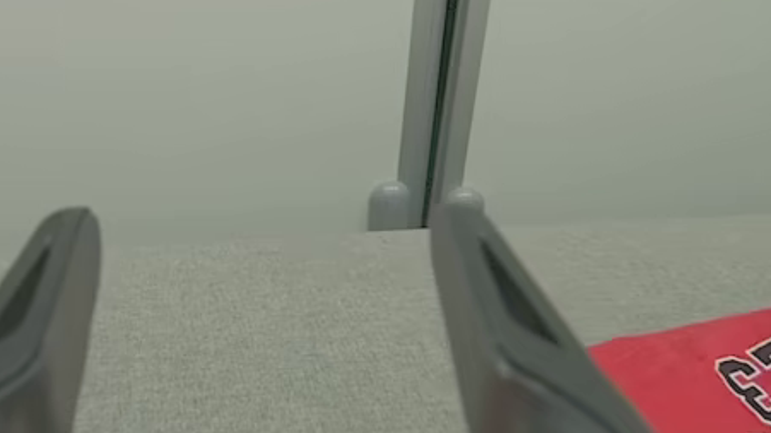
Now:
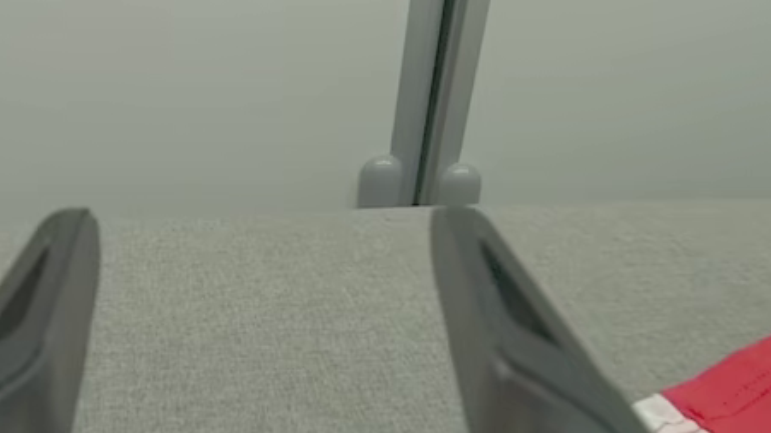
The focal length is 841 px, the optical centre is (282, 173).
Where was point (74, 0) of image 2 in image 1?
[102, 47]
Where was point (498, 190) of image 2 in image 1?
[500, 212]
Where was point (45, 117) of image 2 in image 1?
[77, 152]
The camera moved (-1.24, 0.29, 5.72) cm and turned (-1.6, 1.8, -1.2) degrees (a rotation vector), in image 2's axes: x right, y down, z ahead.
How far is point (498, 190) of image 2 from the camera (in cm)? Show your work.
Same point in image 1: (500, 212)
Lens distortion: small
Corrected for the turn = (500, 212) rotated by (1.6, -1.8, 1.2) degrees = (471, 193)
Disparity in x = 471 - 498 = -27 px
Pixels from centre = 471 - 282 = 189 px
Depth = (focal length * move right - pixels from centre * move ahead) / disparity = (841 * (-1.24) - 189 * 5.72) / (-27) = (-1042.84 - 1081.08) / (-27) = -2123.92 / (-27) = 78.7 cm
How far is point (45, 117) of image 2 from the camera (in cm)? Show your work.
Same point in image 1: (77, 152)
Lens distortion: small
Corrected for the turn = (77, 152) rotated by (1.6, -1.8, 1.2) degrees = (49, 124)
Disparity in y = 124 - 117 = 7 px, too small to triangulate
Estimated depth ~ 69.8 cm
